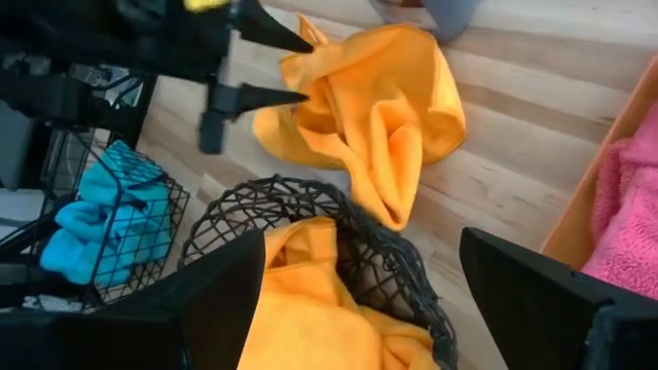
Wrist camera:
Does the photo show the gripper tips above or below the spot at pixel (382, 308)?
Above.

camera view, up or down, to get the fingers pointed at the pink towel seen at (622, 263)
Down.

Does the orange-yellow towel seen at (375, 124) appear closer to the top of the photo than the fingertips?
Yes.

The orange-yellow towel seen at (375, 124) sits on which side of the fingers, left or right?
Right.

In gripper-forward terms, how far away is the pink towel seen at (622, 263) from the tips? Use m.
0.083m.

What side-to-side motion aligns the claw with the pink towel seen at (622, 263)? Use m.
0.172m right.

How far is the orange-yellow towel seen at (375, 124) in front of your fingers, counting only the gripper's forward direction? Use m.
0.233m.

